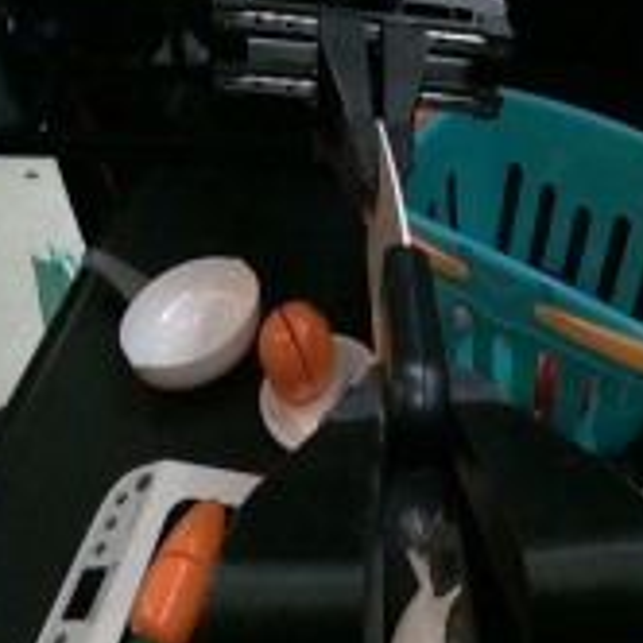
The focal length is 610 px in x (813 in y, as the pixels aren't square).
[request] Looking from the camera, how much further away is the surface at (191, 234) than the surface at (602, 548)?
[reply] Approx. 50.5 centimetres
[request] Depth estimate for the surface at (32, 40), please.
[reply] Approx. 65.0 centimetres
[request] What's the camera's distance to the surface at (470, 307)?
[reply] Approx. 34.2 centimetres
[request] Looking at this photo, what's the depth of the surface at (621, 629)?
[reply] Approx. 6.8 centimetres
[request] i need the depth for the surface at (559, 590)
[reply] Approx. 6.9 centimetres
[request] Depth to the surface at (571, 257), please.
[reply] Approx. 42.4 centimetres
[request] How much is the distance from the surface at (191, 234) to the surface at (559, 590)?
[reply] Approx. 53.4 centimetres
